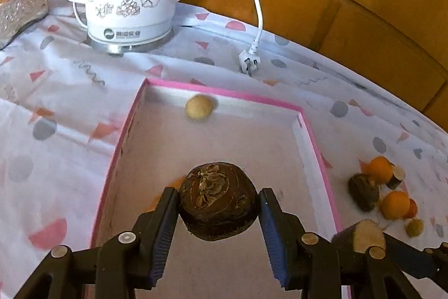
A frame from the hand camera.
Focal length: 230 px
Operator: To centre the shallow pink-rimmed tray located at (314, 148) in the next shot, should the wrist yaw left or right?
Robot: right
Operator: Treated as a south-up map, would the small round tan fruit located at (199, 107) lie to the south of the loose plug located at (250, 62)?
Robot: no
